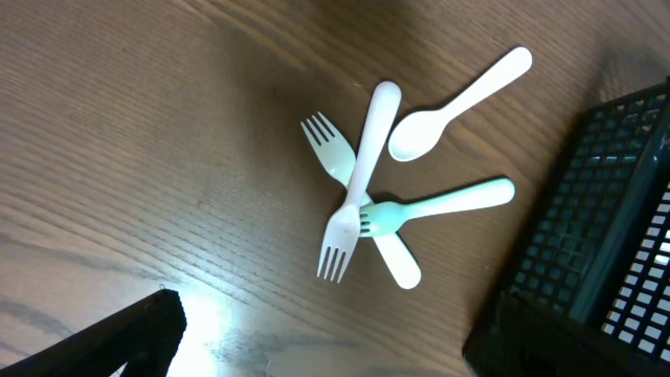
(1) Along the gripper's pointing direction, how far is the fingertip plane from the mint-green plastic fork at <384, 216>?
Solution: ~0.158 meters
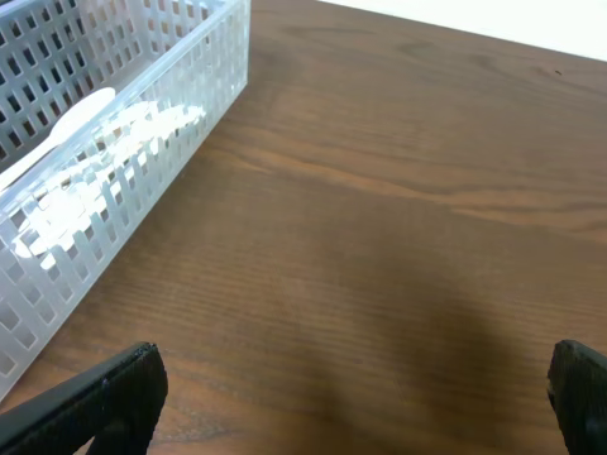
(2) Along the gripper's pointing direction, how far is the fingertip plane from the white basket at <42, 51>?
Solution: ~0.253 meters
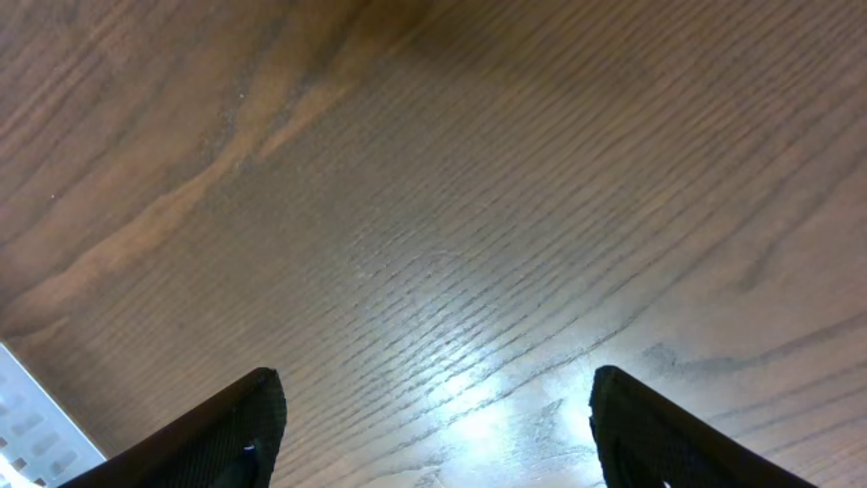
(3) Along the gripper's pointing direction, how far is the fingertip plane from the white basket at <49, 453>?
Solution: ~0.103 meters
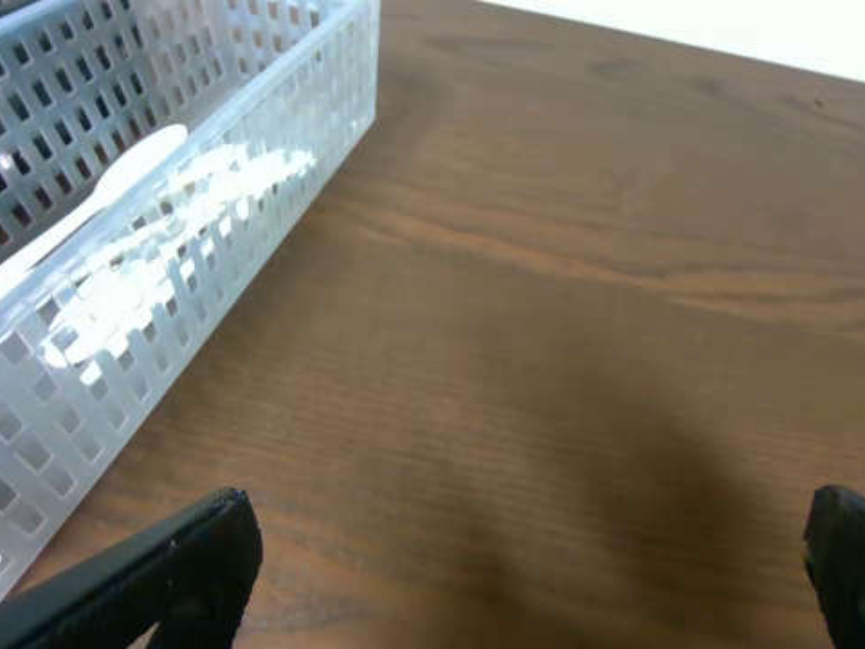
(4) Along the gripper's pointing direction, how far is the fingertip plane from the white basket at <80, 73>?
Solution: ~0.249 meters
